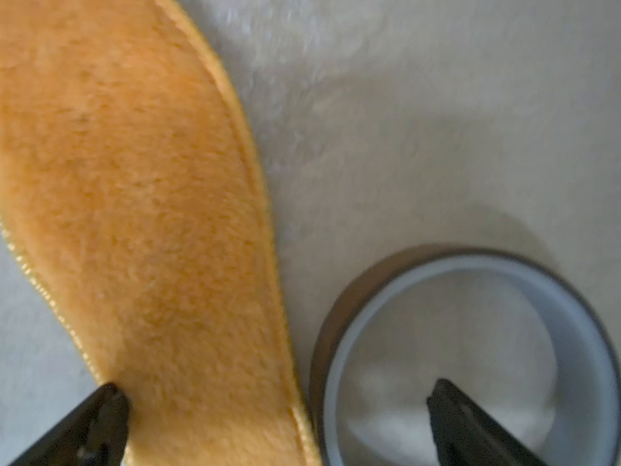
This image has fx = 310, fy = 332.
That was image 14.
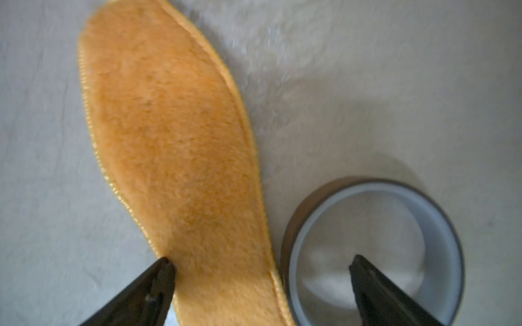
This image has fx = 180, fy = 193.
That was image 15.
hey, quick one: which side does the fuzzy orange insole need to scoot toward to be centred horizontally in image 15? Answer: right
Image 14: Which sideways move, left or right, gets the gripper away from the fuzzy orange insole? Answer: right
